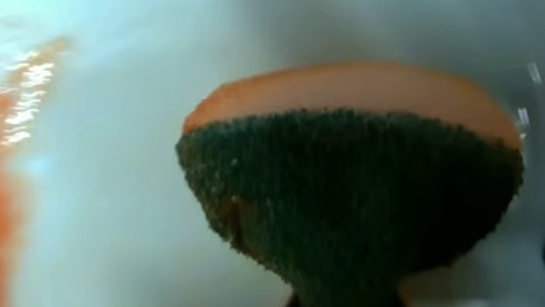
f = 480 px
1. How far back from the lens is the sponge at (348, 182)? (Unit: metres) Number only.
0.07
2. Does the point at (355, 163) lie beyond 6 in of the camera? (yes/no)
No.
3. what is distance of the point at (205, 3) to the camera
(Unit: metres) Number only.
0.09
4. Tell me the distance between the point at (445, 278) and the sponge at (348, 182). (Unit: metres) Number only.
0.06
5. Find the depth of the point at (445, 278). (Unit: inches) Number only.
5
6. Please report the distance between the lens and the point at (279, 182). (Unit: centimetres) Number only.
7
